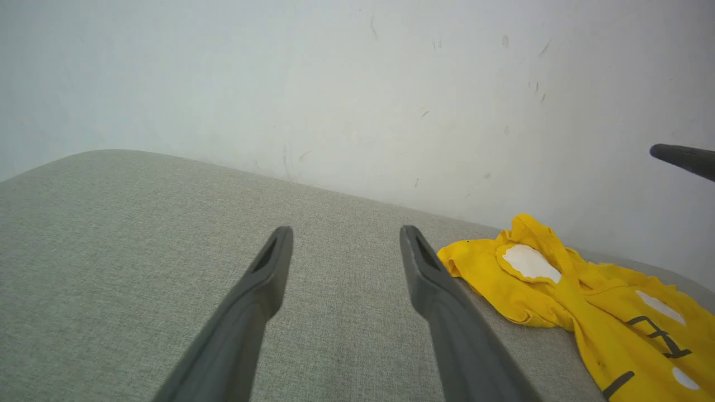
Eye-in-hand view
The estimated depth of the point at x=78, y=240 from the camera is 225mm.
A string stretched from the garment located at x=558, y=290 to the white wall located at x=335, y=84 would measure 412mm.
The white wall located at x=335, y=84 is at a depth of 460mm.
